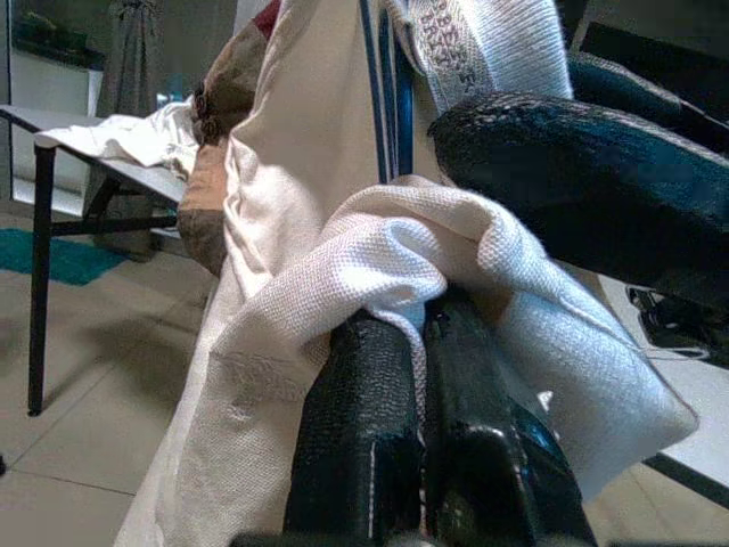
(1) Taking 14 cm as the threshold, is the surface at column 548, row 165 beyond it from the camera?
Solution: no
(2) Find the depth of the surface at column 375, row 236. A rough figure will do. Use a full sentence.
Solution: The estimated depth of the surface at column 375, row 236 from the camera is 7 cm.
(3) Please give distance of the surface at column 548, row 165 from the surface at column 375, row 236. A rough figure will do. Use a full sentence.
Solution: The Euclidean distance from the surface at column 548, row 165 to the surface at column 375, row 236 measures 4 cm.
